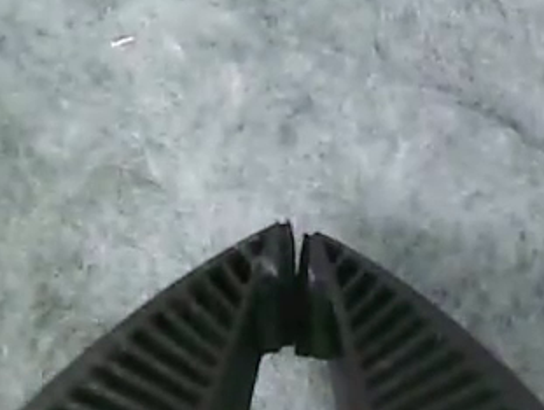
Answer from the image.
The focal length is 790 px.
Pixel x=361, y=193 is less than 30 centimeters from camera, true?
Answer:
Yes
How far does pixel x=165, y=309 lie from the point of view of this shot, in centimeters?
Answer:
10.8 centimeters
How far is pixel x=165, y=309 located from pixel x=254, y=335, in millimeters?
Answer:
14 millimeters
